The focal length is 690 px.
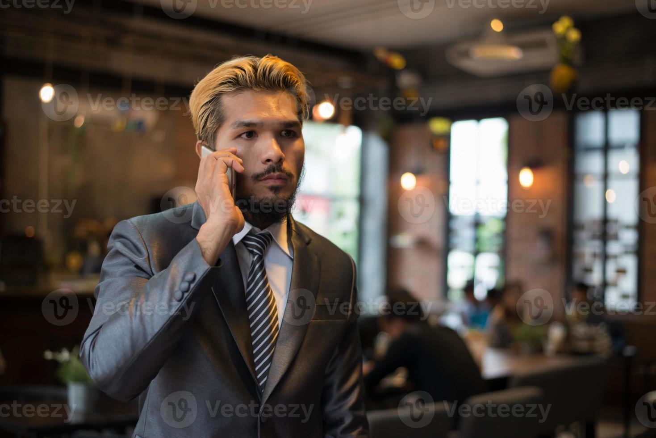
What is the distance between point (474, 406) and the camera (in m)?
3.29

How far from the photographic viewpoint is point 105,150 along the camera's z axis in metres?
8.36

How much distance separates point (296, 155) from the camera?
141 centimetres

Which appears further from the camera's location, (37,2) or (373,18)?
(373,18)

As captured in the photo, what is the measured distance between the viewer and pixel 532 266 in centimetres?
917

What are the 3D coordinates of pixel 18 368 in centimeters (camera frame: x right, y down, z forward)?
(-269, 130, 599)

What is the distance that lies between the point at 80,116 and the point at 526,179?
217 inches

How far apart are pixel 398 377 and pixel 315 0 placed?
15.1 ft

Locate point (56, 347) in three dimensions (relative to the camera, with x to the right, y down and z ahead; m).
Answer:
(-2.43, 1.15, 6.16)

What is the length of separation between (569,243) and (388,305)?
5.14 m

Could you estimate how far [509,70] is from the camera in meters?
9.07

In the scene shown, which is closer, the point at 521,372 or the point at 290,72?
the point at 290,72

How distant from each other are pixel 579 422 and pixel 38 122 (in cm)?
642

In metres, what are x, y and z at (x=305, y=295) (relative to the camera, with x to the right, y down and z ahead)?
(-0.05, 0.16, 1.44)

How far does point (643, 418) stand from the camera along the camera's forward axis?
553 centimetres

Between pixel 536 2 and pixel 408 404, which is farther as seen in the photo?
pixel 536 2

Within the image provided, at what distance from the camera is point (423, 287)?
1038 cm

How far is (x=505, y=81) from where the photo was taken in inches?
372

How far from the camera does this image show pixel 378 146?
35.9 feet

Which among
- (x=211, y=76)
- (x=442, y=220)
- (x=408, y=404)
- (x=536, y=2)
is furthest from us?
(x=442, y=220)

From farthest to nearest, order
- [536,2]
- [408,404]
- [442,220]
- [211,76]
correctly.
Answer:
1. [442,220]
2. [536,2]
3. [408,404]
4. [211,76]

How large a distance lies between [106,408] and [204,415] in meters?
2.19

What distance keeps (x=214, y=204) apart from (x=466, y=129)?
30.0 feet
